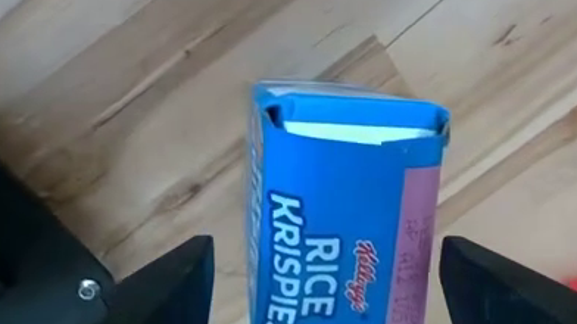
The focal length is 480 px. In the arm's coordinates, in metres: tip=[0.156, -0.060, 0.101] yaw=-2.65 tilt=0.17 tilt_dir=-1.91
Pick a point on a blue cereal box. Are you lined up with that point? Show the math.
Blue cereal box: pixel (348, 143)
Going straight down, the gripper lands at: (334, 259)
Error right in the image ≈ -0.001 m
Error up in the image ≈ 0.029 m
Image right, in the arm's axes = (cos(yaw), sin(yaw)) = (cos(-2.65), sin(-2.65)) = (-0.882, -0.472)
Image up, in the arm's axes = (-sin(yaw), cos(yaw)) = (0.472, -0.882)
Move = error right × image right + error up × image up = -0.001 × (-0.882, -0.472) + 0.029 × (0.472, -0.882) = (0.015, -0.025) m
Goal = tip + move = (0.156, -0.060) + (0.015, -0.025) = (0.171, -0.085) m
Distance to move = √(0.015² + (-0.025)²) = 0.029 m
Lined up (within 0.02 m)? 0.029 ≥ 0.02, so no
